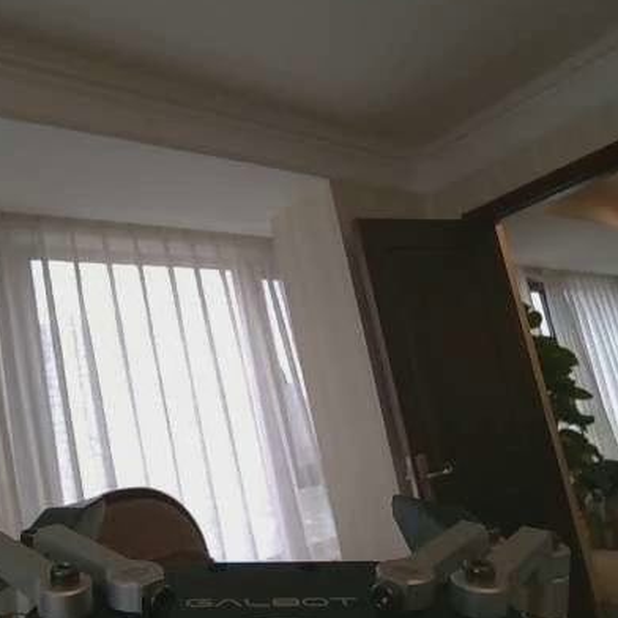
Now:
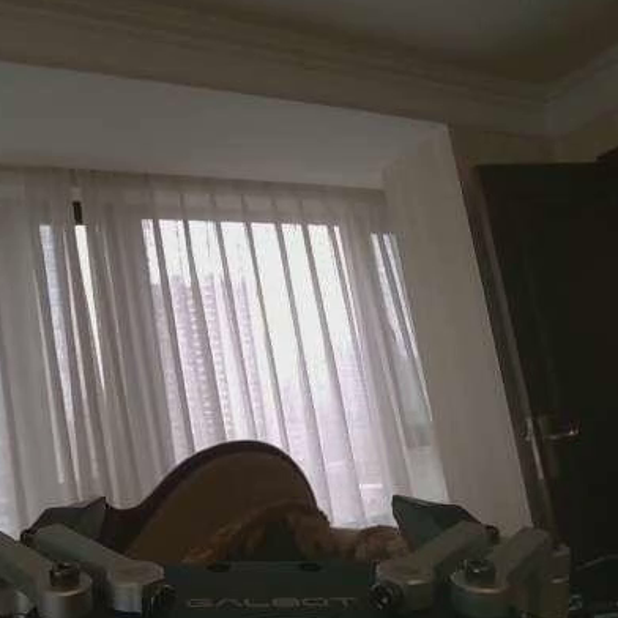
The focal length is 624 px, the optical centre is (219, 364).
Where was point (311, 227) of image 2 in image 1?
[203, 272]
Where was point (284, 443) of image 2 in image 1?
[176, 490]
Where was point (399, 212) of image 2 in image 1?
[287, 259]
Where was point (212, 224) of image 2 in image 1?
[103, 266]
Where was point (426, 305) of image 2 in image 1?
[313, 349]
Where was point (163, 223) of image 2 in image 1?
[52, 264]
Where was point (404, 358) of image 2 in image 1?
[294, 400]
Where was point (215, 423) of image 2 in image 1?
[105, 471]
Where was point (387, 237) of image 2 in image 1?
[276, 283]
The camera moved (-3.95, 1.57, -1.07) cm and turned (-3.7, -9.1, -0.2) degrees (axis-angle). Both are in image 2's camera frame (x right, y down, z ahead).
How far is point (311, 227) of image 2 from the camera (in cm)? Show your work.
Same point in image 1: (203, 272)
Lens distortion: small
Without the rotation = (203, 272) rotated by (3.7, 9.1, 0.2) degrees = (303, 229)
Parallax in x = 303 - 311 = -8 px, too small to triangulate
Estimated depth ≈ 331.3 cm
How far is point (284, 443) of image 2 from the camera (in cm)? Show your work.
Same point in image 1: (176, 490)
Lens distortion: small
Without the rotation = (176, 490) rotated by (3.7, 9.1, 0.2) degrees = (275, 449)
Parallax in x = 275 - 284 = -9 px, too small to triangulate
Estimated depth ≈ 296.1 cm
